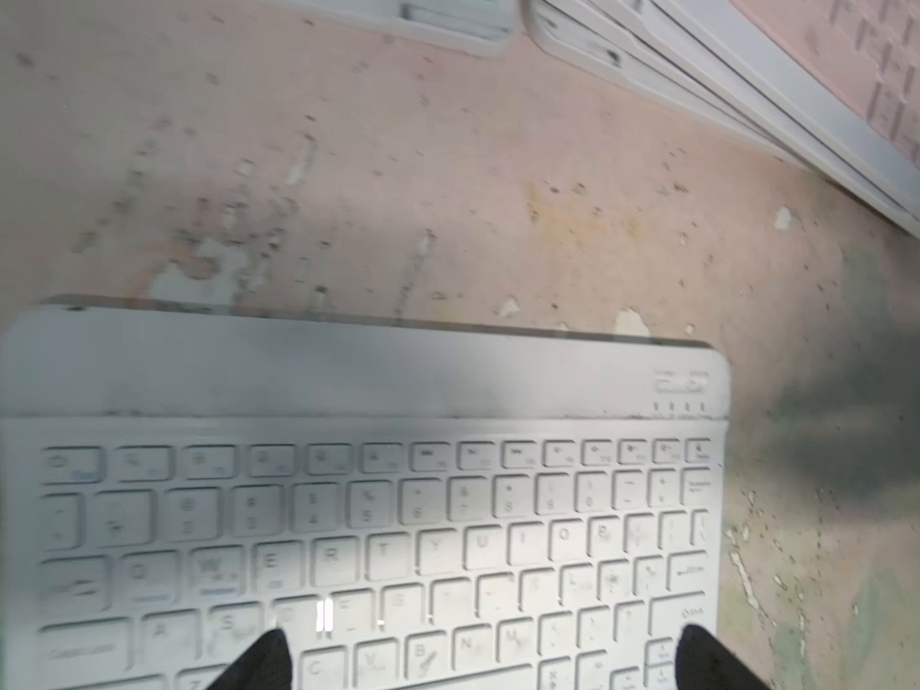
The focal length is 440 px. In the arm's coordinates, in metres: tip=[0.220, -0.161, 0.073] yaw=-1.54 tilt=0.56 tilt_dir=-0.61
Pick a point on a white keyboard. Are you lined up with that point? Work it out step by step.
White keyboard: pixel (481, 567)
Where the gripper would land: (426, 521)
Error right in the picture ≈ 0.020 m
Error up in the picture ≈ -0.019 m
Picture right, in the arm's axes = (cos(yaw), sin(yaw)) = (cos(-1.54), sin(-1.54)) = (0.031, -1.000)
Picture up, in the arm's axes = (-sin(yaw), cos(yaw)) = (1.000, 0.031)
Move = error right * picture right + error up * picture up = 0.020 * (0.031, -1.000) + (-0.019) * (1.000, 0.031) = (-0.018, -0.021) m
New position = tip + move = (0.220, -0.161) + (-0.018, -0.021) = (0.202, -0.182) m
Length of the move = sqrt((-0.018)^2 + (-0.021)^2) = 0.028 m
Lined up (within 0.02 m)? 0.028 >= 0.02, so no
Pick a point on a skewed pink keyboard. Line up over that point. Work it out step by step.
Skewed pink keyboard: pixel (902, 36)
Where the gripper would land: (426, 521)
Error right in the picture ≈ 0.201 m
Error up in the picture ≈ 0.181 m
Picture right, in the arm's axes = (cos(yaw), sin(yaw)) = (cos(-1.54), sin(-1.54)) = (0.031, -1.000)
Picture up, in the arm's axes = (-sin(yaw), cos(yaw)) = (1.000, 0.031)
Move = error right * picture right + error up * picture up = 0.201 * (0.031, -1.000) + 0.181 * (1.000, 0.031) = (0.187, -0.195) m
New position = tip + move = (0.220, -0.161) + (0.187, -0.195) = (0.407, -0.356) m
Length of the move = sqrt(0.187^2 + (-0.195)^2) = 0.270 m
Already lined up (within 0.02 m)? 0.270 >= 0.02, so no
